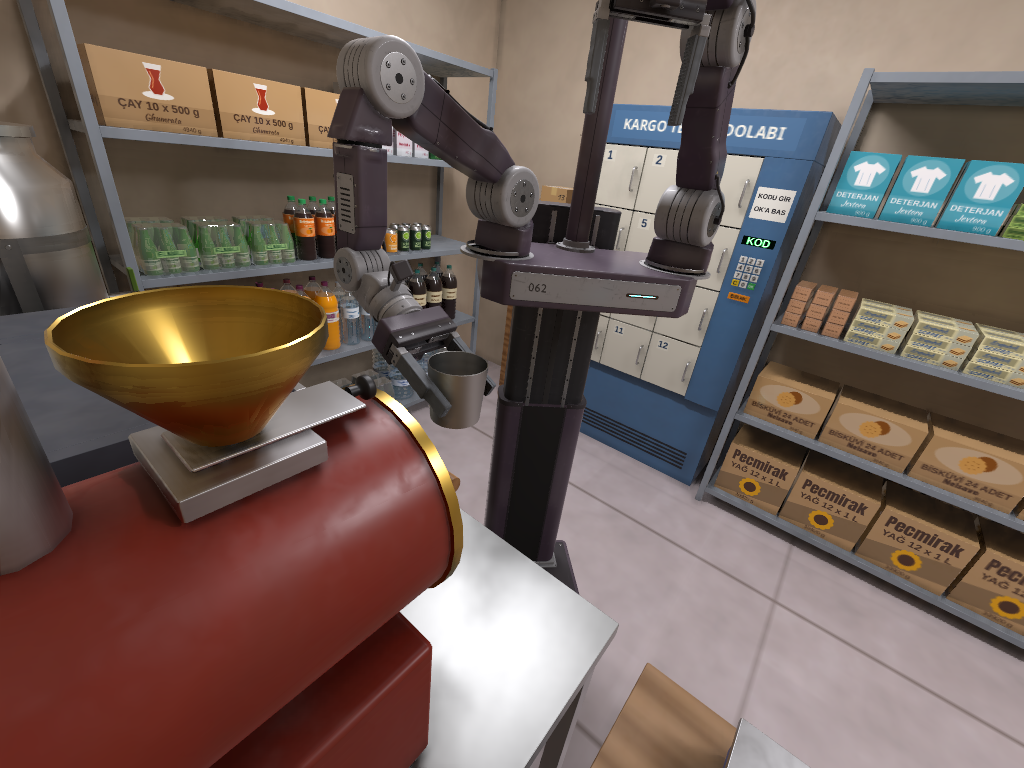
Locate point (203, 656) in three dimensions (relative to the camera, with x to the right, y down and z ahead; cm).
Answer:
(-18.7, 16.5, 26.5)

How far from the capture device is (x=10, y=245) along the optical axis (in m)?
0.83

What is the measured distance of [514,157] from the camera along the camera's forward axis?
9.533ft

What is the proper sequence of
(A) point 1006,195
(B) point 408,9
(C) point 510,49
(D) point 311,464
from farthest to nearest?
(C) point 510,49 → (B) point 408,9 → (A) point 1006,195 → (D) point 311,464

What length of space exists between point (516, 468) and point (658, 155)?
1609mm

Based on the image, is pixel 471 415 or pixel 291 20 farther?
pixel 291 20

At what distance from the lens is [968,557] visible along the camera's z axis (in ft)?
5.61

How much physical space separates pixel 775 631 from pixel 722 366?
111.8 centimetres

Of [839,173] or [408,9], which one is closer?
[839,173]

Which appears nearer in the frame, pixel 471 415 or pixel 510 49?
pixel 471 415

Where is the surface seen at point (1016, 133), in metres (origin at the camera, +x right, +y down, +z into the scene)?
(1.817, -0.902, 1.577)

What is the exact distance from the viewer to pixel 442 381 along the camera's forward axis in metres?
0.57

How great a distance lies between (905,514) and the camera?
5.941 feet

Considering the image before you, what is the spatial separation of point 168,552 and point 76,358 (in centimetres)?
12.8

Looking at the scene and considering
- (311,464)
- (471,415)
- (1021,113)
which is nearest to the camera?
(311,464)

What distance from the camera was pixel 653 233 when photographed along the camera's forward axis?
2.12 meters

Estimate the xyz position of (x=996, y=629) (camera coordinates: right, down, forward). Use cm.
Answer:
(187.6, 95.0, 169.6)

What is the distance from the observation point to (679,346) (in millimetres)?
2206

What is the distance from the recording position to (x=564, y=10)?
7.983ft

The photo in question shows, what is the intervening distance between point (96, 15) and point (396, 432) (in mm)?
2094

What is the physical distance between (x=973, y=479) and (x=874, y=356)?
0.57 meters

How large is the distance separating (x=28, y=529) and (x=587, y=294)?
760 millimetres

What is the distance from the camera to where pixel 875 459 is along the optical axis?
1.81 m
